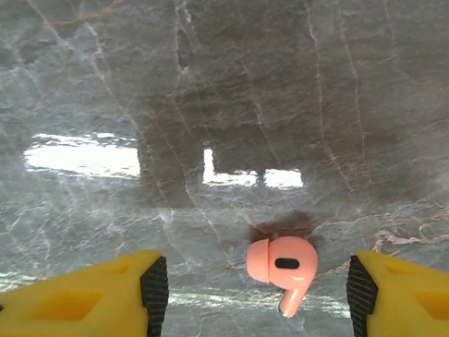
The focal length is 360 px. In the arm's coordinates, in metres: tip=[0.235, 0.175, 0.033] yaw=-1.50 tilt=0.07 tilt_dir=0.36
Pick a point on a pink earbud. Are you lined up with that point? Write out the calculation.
Pink earbud: at (283, 268)
Spot straight below the gripper: (259, 220)
Gap right in the image ≈ 0.007 m
Gap up in the image ≈ -0.010 m
Image right, in the arm's axes = (cos(yaw), sin(yaw)) = (cos(-1.50), sin(-1.50)) = (0.071, -0.997)
Image up, in the arm's axes = (-sin(yaw), cos(yaw)) = (0.997, 0.071)
Move = gap right · image right + gap up · image up = 0.007 · (0.071, -0.997) + (-0.010) · (0.997, 0.071) = (-0.009, -0.008) m
Target = tip + move = (0.235, 0.175) + (-0.009, -0.008) = (0.226, 0.167) m
Distance to move = √((-0.009)² + (-0.008)²) = 0.012 m
Lined up (within 0.02 m)? 0.012 < 0.02, so yes
